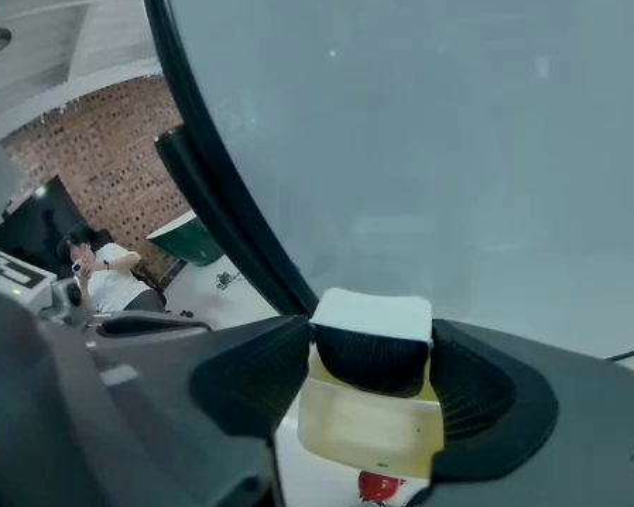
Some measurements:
### checking depth order, point <439, 230> or point <479, 339> nearer the camera?
A) point <439, 230> B) point <479, 339>
B)

### Checking: how far is point <218, 141> from the eraser located at <370, 336>?
A) 6 centimeters B) 3 centimeters C) 2 centimeters D) 11 centimeters
D)

### The eraser located at <370, 336> vs point <343, 124>: is the first one farther from the camera?
A) No B) Yes
B)

### Say whether point <218, 141> is located less than 4 centimeters from the camera that shot this.
A) Yes B) No
B)

